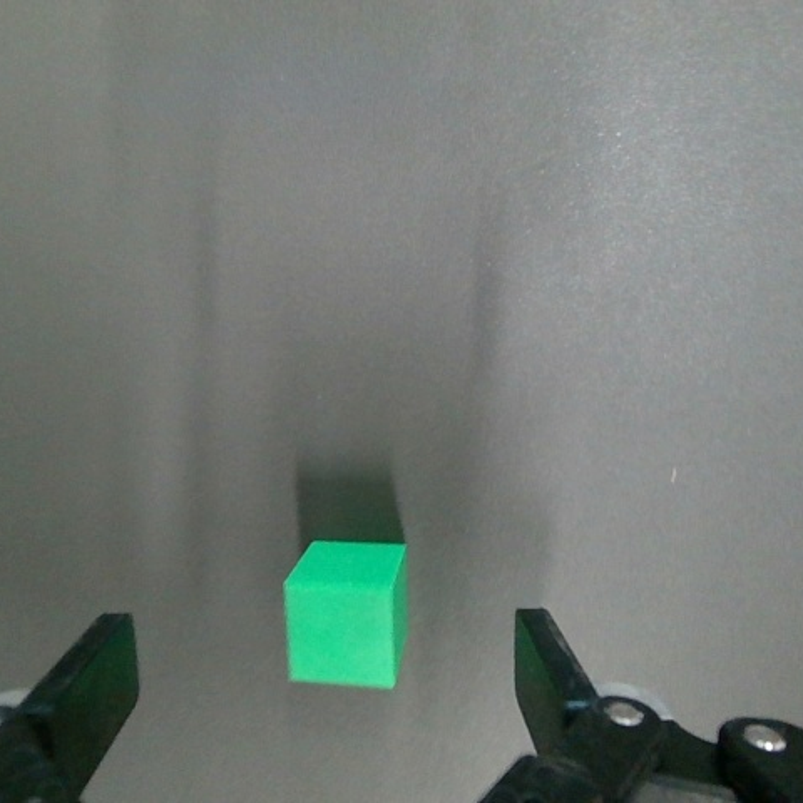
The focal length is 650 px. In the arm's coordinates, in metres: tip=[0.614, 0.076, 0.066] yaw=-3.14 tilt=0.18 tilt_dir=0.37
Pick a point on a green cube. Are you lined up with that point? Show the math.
Green cube: at (348, 614)
Going straight down, the gripper lands at: (353, 596)
Offset right in the picture ≈ -0.001 m
Offset up in the picture ≈ -0.006 m
Picture right, in the arm's axes = (cos(yaw), sin(yaw)) = (cos(-3.14), sin(-3.14)) = (-1.000, -0.002)
Picture up, in the arm's axes = (-sin(yaw), cos(yaw)) = (0.002, -1.000)
Move = offset right · picture right + offset up · picture up = -0.001 · (-1.000, -0.002) + (-0.006) · (0.002, -1.000) = (0.001, 0.006) m
Goal = tip + move = (0.614, 0.076) + (0.001, 0.006) = (0.615, 0.082) m
Distance to move = √(0.001² + 0.006²) = 0.006 m
Lined up (within 0.02 m)? 0.006 < 0.02, so yes
